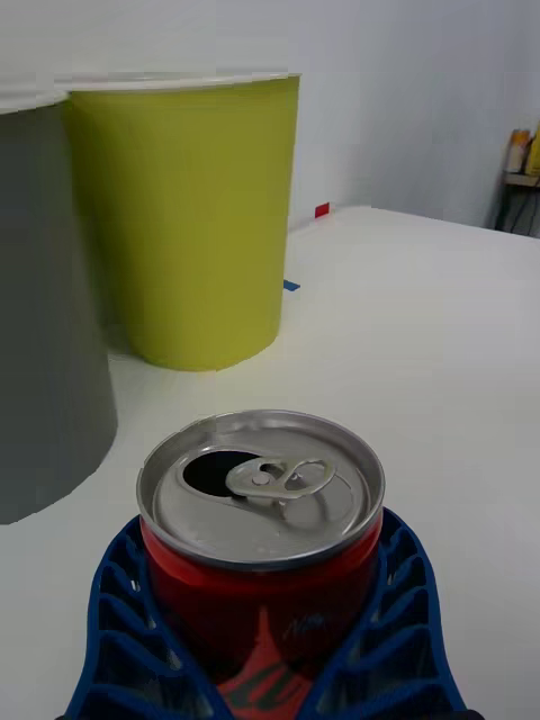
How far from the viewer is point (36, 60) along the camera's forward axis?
0.352m

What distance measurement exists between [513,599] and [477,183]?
52.07 inches

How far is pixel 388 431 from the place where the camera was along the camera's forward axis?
1.098ft

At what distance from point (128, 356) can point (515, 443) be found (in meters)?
0.341

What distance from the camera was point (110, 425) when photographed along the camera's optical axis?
13.07 inches

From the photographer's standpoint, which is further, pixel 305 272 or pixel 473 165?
pixel 473 165

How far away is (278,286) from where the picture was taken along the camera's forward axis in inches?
16.09

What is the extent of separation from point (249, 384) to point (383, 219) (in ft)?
1.522

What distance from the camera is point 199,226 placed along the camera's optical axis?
0.319m

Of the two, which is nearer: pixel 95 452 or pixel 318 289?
pixel 95 452

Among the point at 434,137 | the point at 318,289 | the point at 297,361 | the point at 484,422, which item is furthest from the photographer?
the point at 434,137

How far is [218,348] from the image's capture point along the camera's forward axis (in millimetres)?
393

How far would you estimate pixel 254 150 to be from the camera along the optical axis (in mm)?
304

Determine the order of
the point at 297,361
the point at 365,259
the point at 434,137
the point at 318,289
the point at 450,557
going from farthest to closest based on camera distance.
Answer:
the point at 434,137 > the point at 365,259 > the point at 318,289 > the point at 297,361 > the point at 450,557

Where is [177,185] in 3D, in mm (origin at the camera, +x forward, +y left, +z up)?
(296, 61, 119)

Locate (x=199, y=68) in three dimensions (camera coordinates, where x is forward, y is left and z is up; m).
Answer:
(0.464, 0.073, 0.312)

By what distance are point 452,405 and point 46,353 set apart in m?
0.296

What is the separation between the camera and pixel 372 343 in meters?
0.432

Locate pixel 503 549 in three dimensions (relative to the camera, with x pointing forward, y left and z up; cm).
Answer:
(25.3, -13.6, -10.8)

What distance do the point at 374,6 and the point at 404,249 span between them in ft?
1.211

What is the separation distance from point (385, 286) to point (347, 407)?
0.746 ft

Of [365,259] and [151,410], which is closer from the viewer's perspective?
[151,410]

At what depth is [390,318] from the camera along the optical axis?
0.468 m
